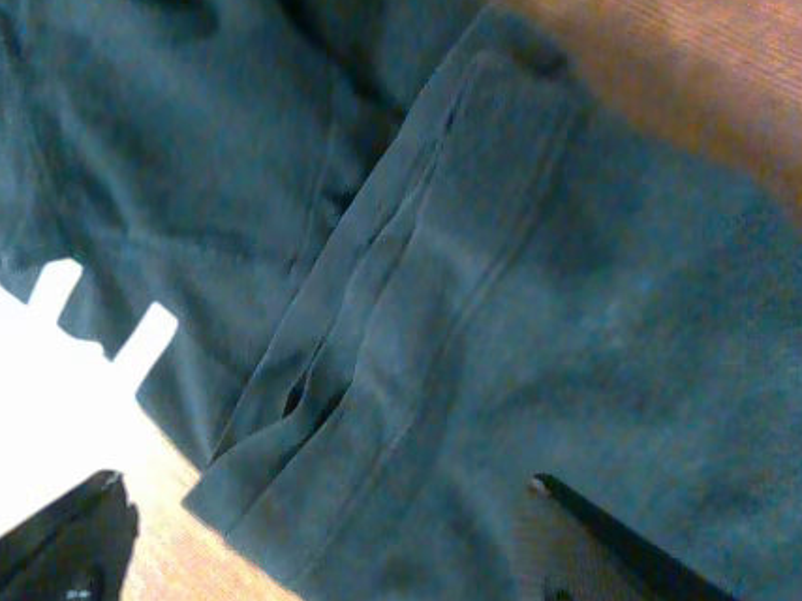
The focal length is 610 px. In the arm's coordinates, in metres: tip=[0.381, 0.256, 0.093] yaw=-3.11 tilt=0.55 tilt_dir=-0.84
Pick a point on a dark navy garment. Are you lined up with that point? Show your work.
Dark navy garment: at (354, 181)
Spot straight below the gripper: (428, 403)
Gap right in the image ≈ -0.023 m
Gap up in the image ≈ 0.063 m
Image right, in the arm's axes = (cos(yaw), sin(yaw)) = (cos(-3.11), sin(-3.11)) = (-1.000, -0.032)
Image up, in the arm's axes = (-sin(yaw), cos(yaw)) = (0.032, -1.000)
Move = gap right * image right + gap up * image up = -0.023 * (-1.000, -0.032) + 0.063 * (0.032, -1.000) = (0.025, -0.062) m
New position = tip + move = (0.381, 0.256) + (0.025, -0.062) = (0.406, 0.194) m
Length of the move = sqrt(0.025^2 + (-0.062)^2) = 0.067 m
Lined up (within 0.02 m)? 0.067 >= 0.02, so no
